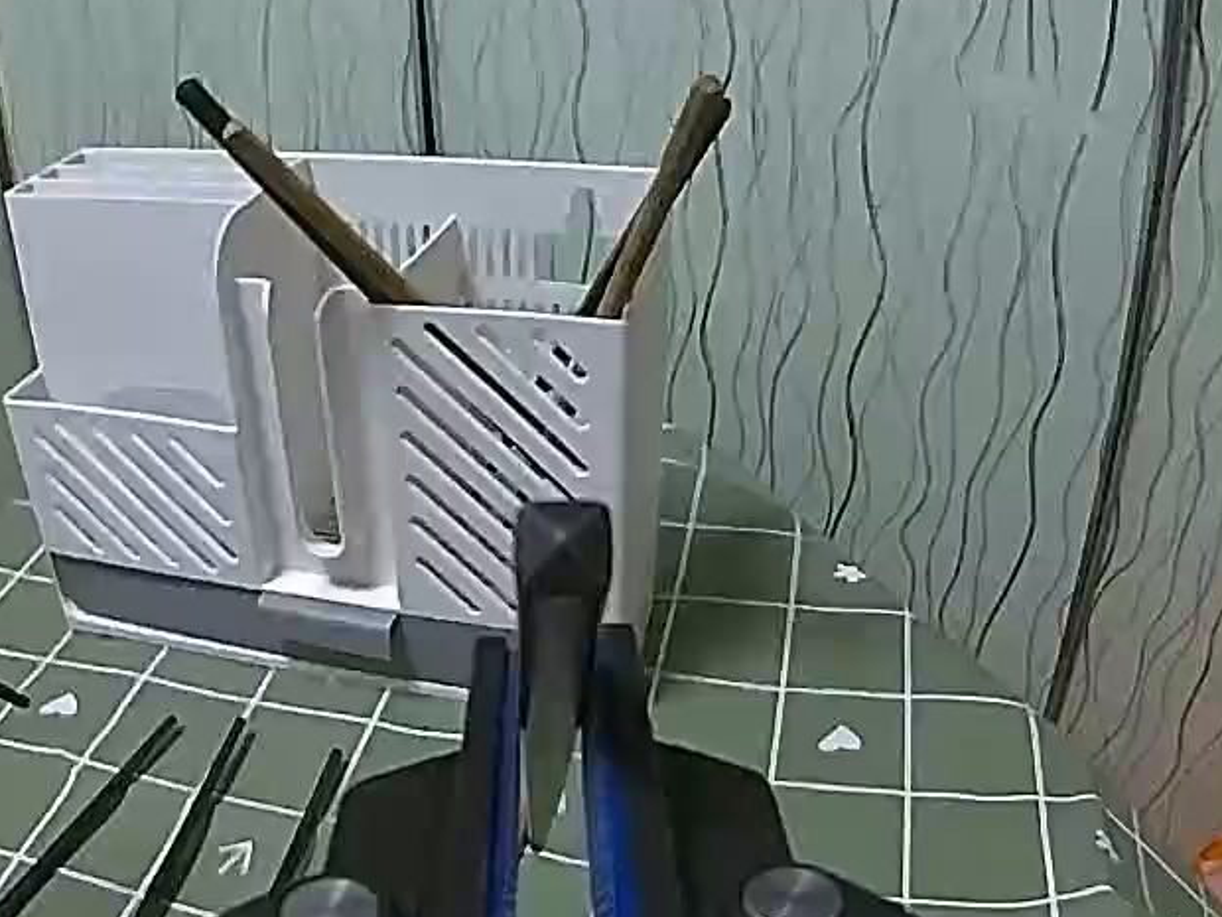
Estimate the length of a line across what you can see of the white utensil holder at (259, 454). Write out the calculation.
True span ≈ 18.3 cm
Opposite edges: (325, 656), (340, 159)
Span in pixels = √((340 - 325)² + (656 - 159)²) = 497 px
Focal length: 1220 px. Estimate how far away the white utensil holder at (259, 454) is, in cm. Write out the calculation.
Depth = focal length × true span / span in pixels = 1220 × 18.3 / 497 = 44.9 cm
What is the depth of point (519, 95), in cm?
73.3
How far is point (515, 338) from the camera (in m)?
0.363
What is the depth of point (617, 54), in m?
0.691
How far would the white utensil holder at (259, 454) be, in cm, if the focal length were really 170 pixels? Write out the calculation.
Depth = focal length × true span / span in pixels = 170 × 18.3 / 497 = 6.3 cm
